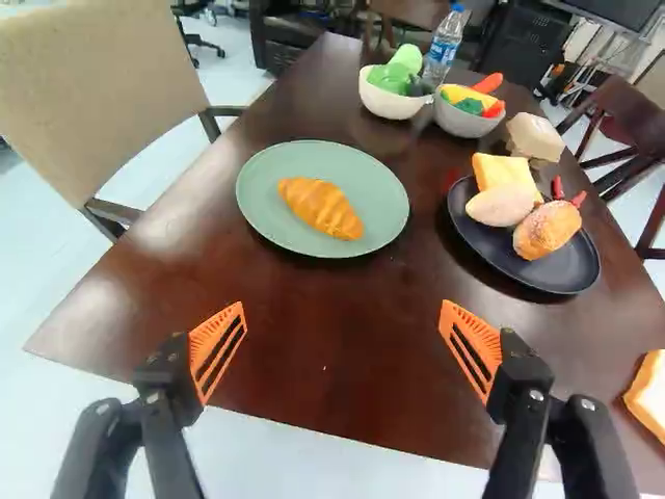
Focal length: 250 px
**Question:** How much distance separates the camera from the golden croissant located at (320,207)?
**Answer:** I'd estimate 0.322 m.

**Question:** How far away does the surface at (459,316) sit from the point where this was shot?
**Answer:** It's 0.156 m away.

**Question:** How far would I have to move to get from the round green plate located at (259,220) to the surface at (459,316) in a straight line?
**Answer:** They're about 0.264 m apart.

**Question:** So how far away from us is the dark plate located at (491,259) in this picture?
**Answer:** I'd say 0.366 m.

**Question:** How far is the surface at (501,64) beyond the round green plate located at (259,220) as seen from the camera?
**Answer:** Looks like 2.140 m.

